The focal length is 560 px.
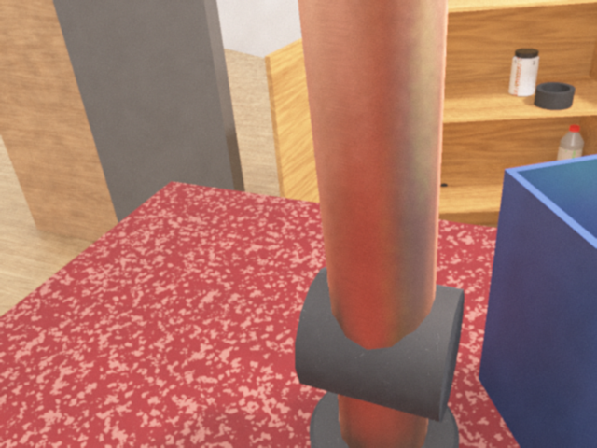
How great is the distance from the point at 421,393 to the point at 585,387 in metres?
0.10

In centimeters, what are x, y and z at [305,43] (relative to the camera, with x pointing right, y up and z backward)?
(0.3, 8.5, -26.3)

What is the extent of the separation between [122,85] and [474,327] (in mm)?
1393

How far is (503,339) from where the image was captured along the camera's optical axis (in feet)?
1.51

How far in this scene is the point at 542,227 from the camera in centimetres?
37.3

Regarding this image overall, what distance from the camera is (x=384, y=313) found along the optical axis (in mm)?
336

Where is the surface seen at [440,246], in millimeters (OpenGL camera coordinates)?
(182, -29, -713)

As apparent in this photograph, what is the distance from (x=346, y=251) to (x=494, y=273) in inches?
7.56

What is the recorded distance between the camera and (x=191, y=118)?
1623mm

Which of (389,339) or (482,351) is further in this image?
(482,351)

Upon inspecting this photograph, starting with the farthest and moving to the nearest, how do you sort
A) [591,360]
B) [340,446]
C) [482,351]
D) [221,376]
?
[221,376]
[482,351]
[340,446]
[591,360]

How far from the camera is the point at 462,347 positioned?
0.56 meters

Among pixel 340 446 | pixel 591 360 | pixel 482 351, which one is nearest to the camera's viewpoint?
pixel 591 360

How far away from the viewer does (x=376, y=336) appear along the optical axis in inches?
13.76

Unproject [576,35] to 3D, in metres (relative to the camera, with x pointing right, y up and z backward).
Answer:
(0.861, 0.581, -1.722)

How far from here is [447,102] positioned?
1683mm

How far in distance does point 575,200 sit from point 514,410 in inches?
7.01

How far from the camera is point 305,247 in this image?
0.74 m

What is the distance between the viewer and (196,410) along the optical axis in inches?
20.53

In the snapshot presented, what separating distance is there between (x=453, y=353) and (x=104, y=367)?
0.37 meters

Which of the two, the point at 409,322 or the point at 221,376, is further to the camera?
the point at 221,376

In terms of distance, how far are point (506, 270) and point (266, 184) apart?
2.24 metres
